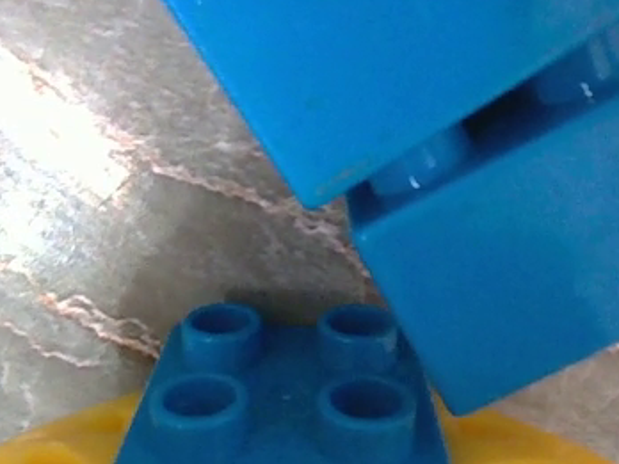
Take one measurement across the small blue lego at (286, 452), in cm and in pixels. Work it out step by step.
Physical size ≈ 3.0 cm
Opposite edges: (120, 452), (449, 452)
Size in the image = 449 - 120 = 329 px
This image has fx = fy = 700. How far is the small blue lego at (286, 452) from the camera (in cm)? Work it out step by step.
Depth = focal length * physical size / size in the image = 700 * 3.0 / 329 = 6.4 cm
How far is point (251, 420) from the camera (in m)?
0.07
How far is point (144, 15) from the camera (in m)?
0.08
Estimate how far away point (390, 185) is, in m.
0.06
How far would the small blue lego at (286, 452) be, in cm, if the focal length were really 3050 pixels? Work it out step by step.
Depth = focal length * physical size / size in the image = 3050 * 3.0 / 329 = 27.8 cm
